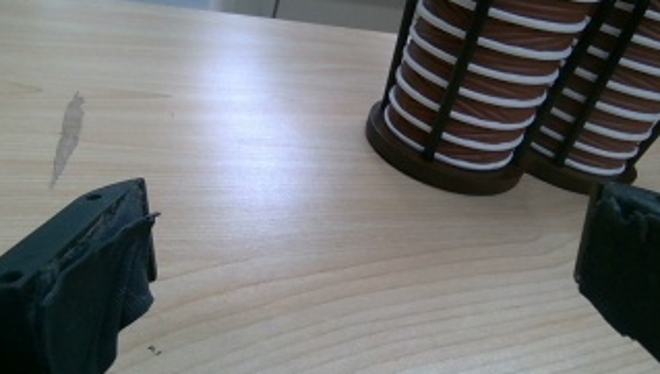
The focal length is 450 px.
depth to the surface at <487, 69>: 23.2 centimetres
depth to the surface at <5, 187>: 18.9 centimetres
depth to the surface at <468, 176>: 26.4 centimetres
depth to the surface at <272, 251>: 19.5 centimetres
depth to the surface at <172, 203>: 20.5 centimetres
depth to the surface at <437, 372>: 16.3 centimetres
